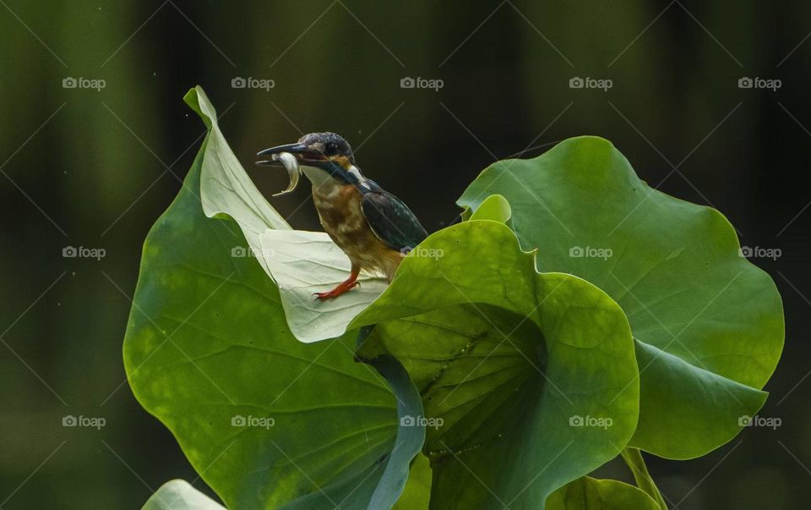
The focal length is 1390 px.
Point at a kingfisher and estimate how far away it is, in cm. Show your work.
Pixel: (353, 208)
Edge pixels: (301, 137), (395, 271)
Size in the image = √((395 - 301)² + (271 - 137)²) = 164 px
Physical size ≈ 10.5 cm
Depth = focal length × physical size / size in the image = 1390 × 10.5 / 164 = 89.0 cm
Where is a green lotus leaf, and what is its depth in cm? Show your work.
Pixel: (653, 287)
Edge pixels: (544, 155), (754, 414)
Size in the image = √((754 - 544)² + (414 - 155)²) = 333 px
Physical size ≈ 21.8 cm
Depth = focal length × physical size / size in the image = 1390 × 21.8 / 333 = 91.0 cm
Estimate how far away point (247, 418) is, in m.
0.847
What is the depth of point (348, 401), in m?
0.863
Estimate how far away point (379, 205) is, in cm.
90.0
